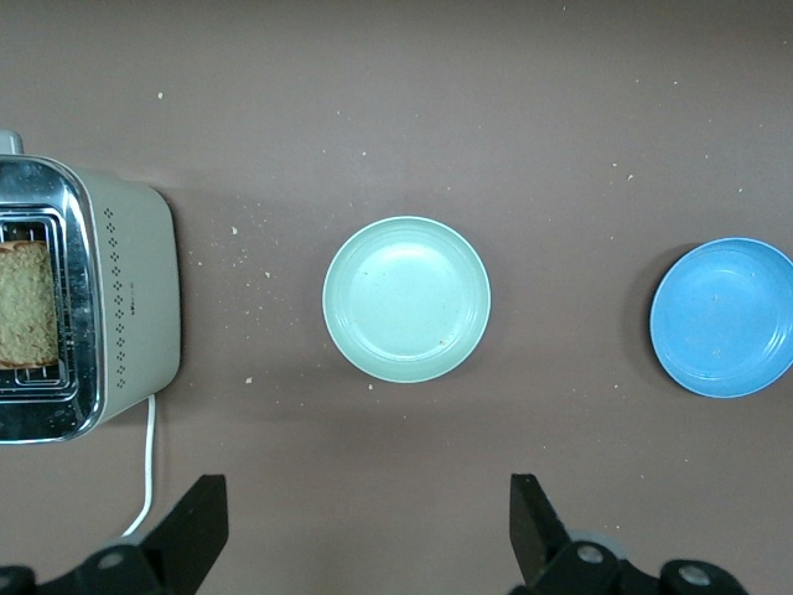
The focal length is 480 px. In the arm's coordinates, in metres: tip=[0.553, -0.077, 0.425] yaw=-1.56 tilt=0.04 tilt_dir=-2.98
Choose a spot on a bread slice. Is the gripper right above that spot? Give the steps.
Bread slice: pixel (29, 327)
Going straight down, the gripper lands at: (390, 308)
Error right in the image ≈ -0.299 m
Error up in the image ≈ 0.017 m (as if seen from straight overhead; perspective puts the point's pixel below the landing spot)
Image right, in the arm's axes = (cos(yaw), sin(yaw)) = (cos(-1.56), sin(-1.56)) = (0.011, -1.000)
Image up, in the arm's axes = (-sin(yaw), cos(yaw)) = (1.000, 0.011)
Move = error right × image right + error up × image up = -0.299 × (0.011, -1.000) + 0.017 × (1.000, 0.011) = (0.014, 0.299) m
Target = tip + move = (0.553, -0.077) + (0.014, 0.299) = (0.567, 0.222) m
Length of the move = √(0.014² + 0.299²) = 0.299 m
Lined up (within 0.02 m)? 0.299 ≥ 0.02, so no
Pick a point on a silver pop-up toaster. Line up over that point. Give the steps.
Silver pop-up toaster: pixel (105, 228)
Going straight down, the gripper lands at: (390, 308)
Error right in the image ≈ -0.249 m
Error up in the image ≈ 0.099 m
Image right, in the arm's axes = (cos(yaw), sin(yaw)) = (cos(-1.56), sin(-1.56)) = (0.011, -1.000)
Image up, in the arm's axes = (-sin(yaw), cos(yaw)) = (1.000, 0.011)
Move = error right × image right + error up × image up = -0.249 × (0.011, -1.000) + 0.099 × (1.000, 0.011) = (0.096, 0.250) m
Target = tip + move = (0.553, -0.077) + (0.096, 0.250) = (0.649, 0.173) m
Length of the move = √(0.096² + 0.250²) = 0.268 m
Lined up before moving (within 0.02 m)? 0.268 ≥ 0.02, so no
